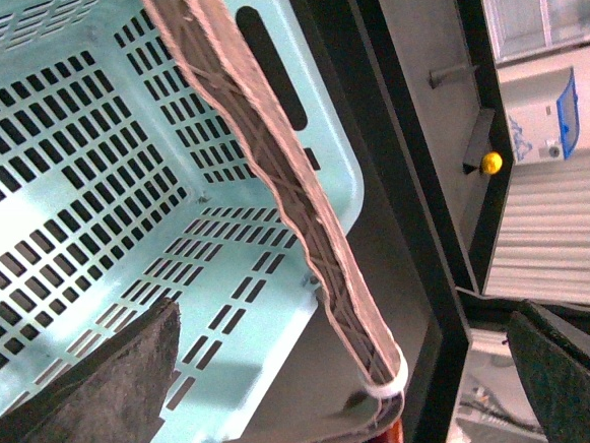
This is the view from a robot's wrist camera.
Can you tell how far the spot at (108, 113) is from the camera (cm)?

39.6

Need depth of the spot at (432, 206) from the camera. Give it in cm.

93.3

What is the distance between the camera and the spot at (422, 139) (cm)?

83.9

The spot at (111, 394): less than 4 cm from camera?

no

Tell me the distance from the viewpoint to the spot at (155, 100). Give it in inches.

16.5

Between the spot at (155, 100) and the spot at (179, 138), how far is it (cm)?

4.5

